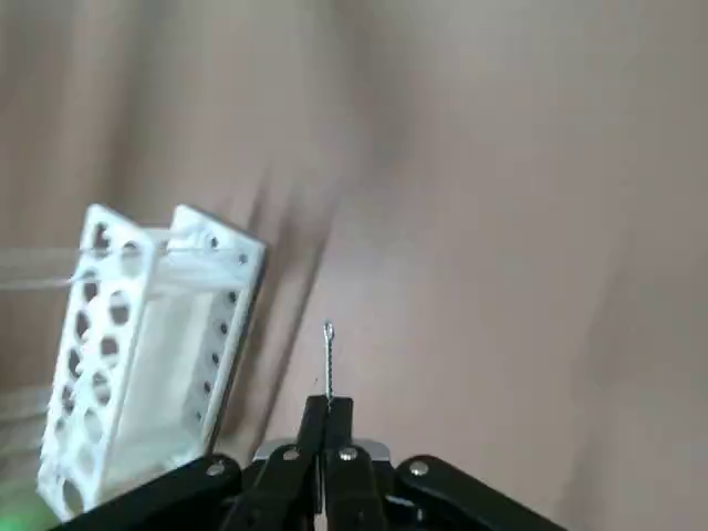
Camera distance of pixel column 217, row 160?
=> 0.350 m
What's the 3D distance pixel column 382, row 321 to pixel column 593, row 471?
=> 0.140 m
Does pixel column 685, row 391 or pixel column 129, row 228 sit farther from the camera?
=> pixel column 129, row 228
